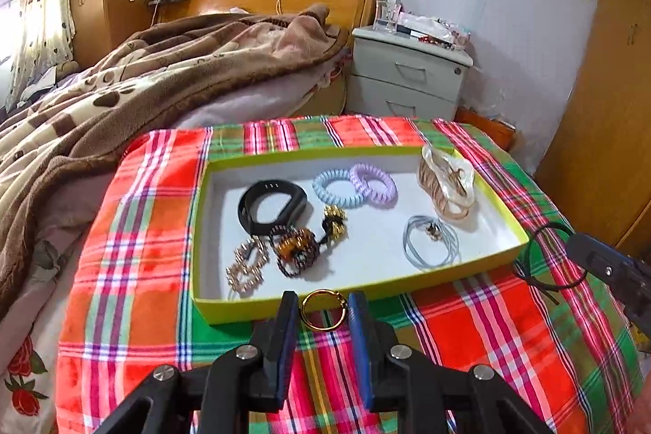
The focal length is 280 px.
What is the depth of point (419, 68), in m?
0.736
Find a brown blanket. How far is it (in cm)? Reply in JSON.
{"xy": [203, 55], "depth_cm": 77.3}
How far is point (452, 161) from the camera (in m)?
0.267
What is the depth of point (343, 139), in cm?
32.8
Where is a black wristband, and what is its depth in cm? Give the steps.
Position in the image: (259, 189)
Endpoints: (239, 219), (303, 190)
Apparent size = √((303 − 239)² + (219 − 190)²) = 70 px
Real size ≈ 6.0 cm
Distance from the camera = focal length × real size / apparent size = 280 × 6.0 / 70 = 24.0 cm
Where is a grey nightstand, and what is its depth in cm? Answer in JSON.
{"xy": [399, 76], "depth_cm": 77.9}
